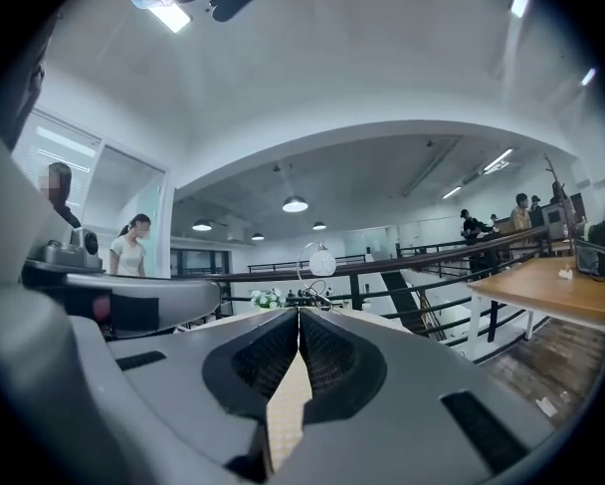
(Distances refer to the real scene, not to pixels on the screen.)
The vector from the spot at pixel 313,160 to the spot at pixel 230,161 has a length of 2.09 m.
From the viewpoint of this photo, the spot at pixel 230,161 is 1.37 m away.
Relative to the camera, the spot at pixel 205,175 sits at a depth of 1.48 m.
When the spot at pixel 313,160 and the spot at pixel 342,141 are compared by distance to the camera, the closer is the spot at pixel 342,141.
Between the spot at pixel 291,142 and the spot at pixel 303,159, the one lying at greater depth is the spot at pixel 303,159.
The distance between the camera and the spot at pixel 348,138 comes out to 1.20 m.
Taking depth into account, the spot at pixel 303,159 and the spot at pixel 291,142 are 1.88 m apart.
